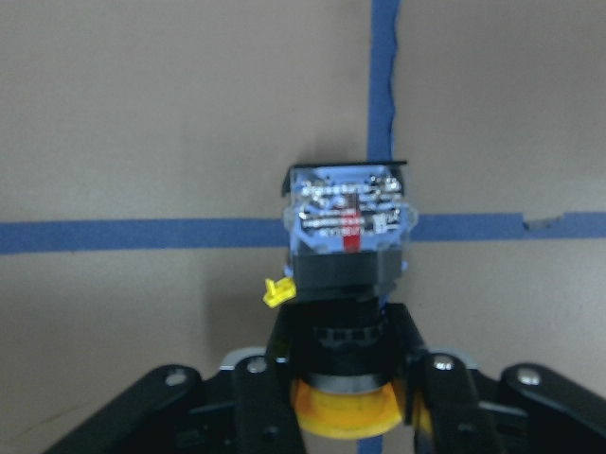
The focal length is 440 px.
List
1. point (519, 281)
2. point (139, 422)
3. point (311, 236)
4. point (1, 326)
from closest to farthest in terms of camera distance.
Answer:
point (139, 422)
point (311, 236)
point (1, 326)
point (519, 281)

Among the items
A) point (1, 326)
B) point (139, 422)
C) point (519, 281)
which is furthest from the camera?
point (519, 281)

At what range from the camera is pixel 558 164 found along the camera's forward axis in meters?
0.158

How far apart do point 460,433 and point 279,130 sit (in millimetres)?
101

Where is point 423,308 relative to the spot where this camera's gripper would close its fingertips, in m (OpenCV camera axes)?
(0.029, -0.009, 0.000)

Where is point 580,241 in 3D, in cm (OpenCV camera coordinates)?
(10.0, 0.6, 16.4)

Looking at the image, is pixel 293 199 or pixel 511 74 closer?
pixel 293 199

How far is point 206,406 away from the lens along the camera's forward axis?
0.104 m

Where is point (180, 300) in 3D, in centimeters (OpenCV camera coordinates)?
(-4.3, 2.5, 14.8)

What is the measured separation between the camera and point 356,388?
4.92 inches

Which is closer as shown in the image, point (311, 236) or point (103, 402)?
point (311, 236)

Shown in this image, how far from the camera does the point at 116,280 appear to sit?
144mm

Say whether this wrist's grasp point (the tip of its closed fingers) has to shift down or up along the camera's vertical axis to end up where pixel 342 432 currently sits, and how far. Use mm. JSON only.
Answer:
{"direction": "down", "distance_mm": 21}

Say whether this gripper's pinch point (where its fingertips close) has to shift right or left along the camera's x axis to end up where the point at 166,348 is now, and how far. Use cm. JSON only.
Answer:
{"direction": "left", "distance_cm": 6.0}

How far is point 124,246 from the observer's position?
143 mm

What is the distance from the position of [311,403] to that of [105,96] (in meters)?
0.112

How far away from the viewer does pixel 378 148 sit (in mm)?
149

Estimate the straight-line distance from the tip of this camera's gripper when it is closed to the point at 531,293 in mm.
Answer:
72

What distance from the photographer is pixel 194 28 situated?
13.6 centimetres

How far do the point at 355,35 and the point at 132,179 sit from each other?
8.5cm

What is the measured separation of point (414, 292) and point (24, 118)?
138 mm

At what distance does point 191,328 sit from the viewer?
15.0 cm

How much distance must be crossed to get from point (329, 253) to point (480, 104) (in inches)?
3.05

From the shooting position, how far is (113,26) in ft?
0.435

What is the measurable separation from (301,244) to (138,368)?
7.6 centimetres

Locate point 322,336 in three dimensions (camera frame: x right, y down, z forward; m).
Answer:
(0.003, 0.032, 0.129)
